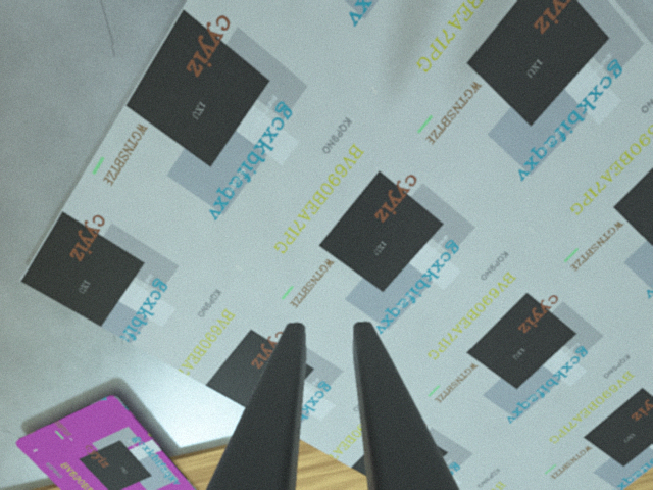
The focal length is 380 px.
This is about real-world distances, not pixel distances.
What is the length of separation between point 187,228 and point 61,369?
88mm

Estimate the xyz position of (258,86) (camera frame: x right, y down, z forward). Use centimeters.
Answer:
(-2.3, -5.4, 12.9)

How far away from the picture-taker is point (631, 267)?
6.25 inches

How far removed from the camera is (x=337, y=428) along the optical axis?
0.582ft

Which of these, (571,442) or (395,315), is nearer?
(395,315)

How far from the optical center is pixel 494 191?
0.145m

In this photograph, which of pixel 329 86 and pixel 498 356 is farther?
pixel 498 356

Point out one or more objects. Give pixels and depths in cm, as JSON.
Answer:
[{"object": "card", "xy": [102, 451], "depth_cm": 17.4}]

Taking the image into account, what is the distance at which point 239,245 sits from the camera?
0.146m

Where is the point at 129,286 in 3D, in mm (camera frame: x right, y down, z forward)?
(-78, 16, 149)

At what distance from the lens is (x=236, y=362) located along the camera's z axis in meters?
0.163

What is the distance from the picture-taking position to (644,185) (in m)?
0.147

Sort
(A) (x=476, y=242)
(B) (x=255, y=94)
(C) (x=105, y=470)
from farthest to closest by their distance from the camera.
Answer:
(C) (x=105, y=470) > (A) (x=476, y=242) > (B) (x=255, y=94)

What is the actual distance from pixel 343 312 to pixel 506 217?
76 millimetres

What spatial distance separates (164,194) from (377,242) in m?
0.082

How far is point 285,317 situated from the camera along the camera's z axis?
0.517ft

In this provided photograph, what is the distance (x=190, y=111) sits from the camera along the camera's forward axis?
0.427 feet
